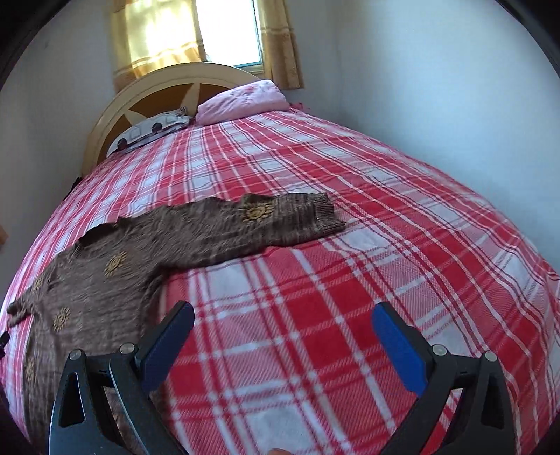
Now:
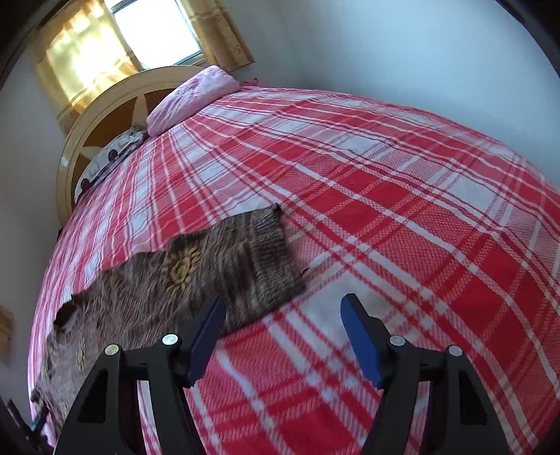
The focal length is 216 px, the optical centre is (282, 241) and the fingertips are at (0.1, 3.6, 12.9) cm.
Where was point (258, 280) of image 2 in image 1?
[318, 221]
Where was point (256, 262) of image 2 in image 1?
[317, 213]
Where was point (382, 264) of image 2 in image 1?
[385, 228]
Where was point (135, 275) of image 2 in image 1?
[206, 211]
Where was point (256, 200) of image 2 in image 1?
[310, 189]
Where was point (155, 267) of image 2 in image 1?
[228, 209]
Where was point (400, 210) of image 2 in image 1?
[398, 210]
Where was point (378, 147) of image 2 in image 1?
[392, 180]
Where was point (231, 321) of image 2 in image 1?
[300, 236]
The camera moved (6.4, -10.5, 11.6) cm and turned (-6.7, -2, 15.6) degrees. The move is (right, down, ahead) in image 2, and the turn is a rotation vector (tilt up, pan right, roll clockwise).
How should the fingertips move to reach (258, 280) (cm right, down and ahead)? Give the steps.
In image 1: (318, 221)
Lens distortion: small
With the camera's turn undone = (318, 221) rotated by (6.7, 2, -15.6) degrees = (316, 185)
Parallax in y = 185 - 280 = -95 px
Pixels from centre = 185 - 241 = -56 px
Depth = (focal length × move down - pixels from centre × move ahead) / parallax = (216 × (-10.5) - (-56) × 11.6) / (-95) = (-2268 - (-649.6)) / (-95) = -1618.4 / (-95) = 17.0 cm
Right of the camera = (x - centre x) × depth / focal length = (258 - 282) × 17.0 / 216 = -1.9 cm
Down from the camera = (y - centre y) × depth / focal length = (280 - 241) × 17.0 / 216 = 3.1 cm
Offset = (right, down, depth) - fingertips = (-1.9, 3.1, 17.0) - (0.1, 3.6, 12.9) = (-2.0, -0.5, 4.1) cm
If I closed now, would that point be between the fingertips? no
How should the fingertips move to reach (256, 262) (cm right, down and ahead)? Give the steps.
In image 1: (317, 213)
Lens distortion: small
With the camera's turn undone = (317, 213) rotated by (6.7, 2, -15.6) degrees = (313, 177)
Parallax in y = 177 - 262 = -85 px
Pixels from centre = 177 - 241 = -64 px
Depth = (focal length × move down - pixels from centre × move ahead) / parallax = (216 × (-10.5) - (-64) × 11.6) / (-85) = (-2268 - (-742.4)) / (-85) = -1525.6 / (-85) = 17.9 cm
Right of the camera = (x - centre x) × depth / focal length = (256 - 282) × 17.9 / 216 = -2.2 cm
Down from the camera = (y - centre y) × depth / focal length = (262 - 241) × 17.9 / 216 = 1.7 cm
Offset = (right, down, depth) - fingertips = (-2.2, 1.7, 17.9) - (0.1, 3.6, 12.9) = (-2.3, -1.9, 5.0) cm
If I closed now, would that point be between the fingertips? no
